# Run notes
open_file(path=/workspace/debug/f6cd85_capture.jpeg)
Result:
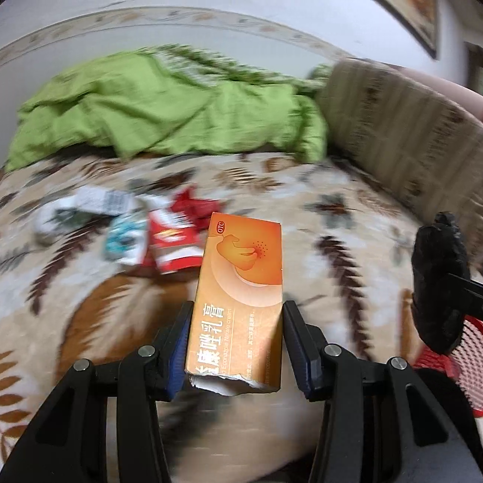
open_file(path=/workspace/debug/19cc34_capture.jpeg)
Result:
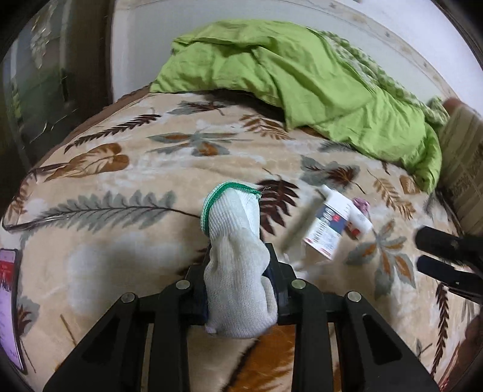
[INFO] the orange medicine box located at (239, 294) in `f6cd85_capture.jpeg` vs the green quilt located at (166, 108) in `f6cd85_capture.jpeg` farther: green quilt
